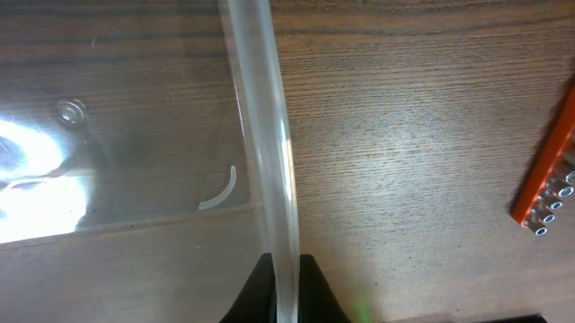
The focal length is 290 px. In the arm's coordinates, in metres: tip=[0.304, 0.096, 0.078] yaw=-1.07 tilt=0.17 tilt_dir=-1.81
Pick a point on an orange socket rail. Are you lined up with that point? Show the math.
Orange socket rail: at (548, 187)
Going straight down, the gripper lands at: (266, 141)
Offset right in the image ≈ 0.195 m
Offset up in the image ≈ -0.040 m
Image right, in the arm's axes = (cos(yaw), sin(yaw)) = (cos(-1.07), sin(-1.07)) = (0.480, -0.877)
Image up, in the arm's axes = (-sin(yaw), cos(yaw)) = (0.877, 0.480)
Move = offset right · image right + offset up · image up = 0.195 · (0.480, -0.877) + (-0.040) · (0.877, 0.480) = (0.059, -0.190) m
New position = tip + move = (0.304, 0.096) + (0.059, -0.190) = (0.363, -0.094) m
Length of the move = √(0.059² + (-0.190)²) = 0.199 m
Lined up (within 0.02 m)? 0.199 ≥ 0.02, so no
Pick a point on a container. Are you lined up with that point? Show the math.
Container: at (146, 170)
Going straight down, the gripper lands at: (266, 141)
Offset right in the image ≈ -0.072 m
Offset up in the image ≈ -0.017 m
Image right, in the arm's axes = (cos(yaw), sin(yaw)) = (cos(-1.07), sin(-1.07)) = (0.480, -0.877)
Image up, in the arm's axes = (-sin(yaw), cos(yaw)) = (0.877, 0.480)
Move = offset right · image right + offset up · image up = -0.072 · (0.480, -0.877) + (-0.017) · (0.877, 0.480) = (-0.049, 0.055) m
New position = tip + move = (0.304, 0.096) + (-0.049, 0.055) = (0.255, 0.151) m
Length of the move = √((-0.049)² + 0.055²) = 0.074 m
Lined up (within 0.02 m)? 0.074 ≥ 0.02, so no
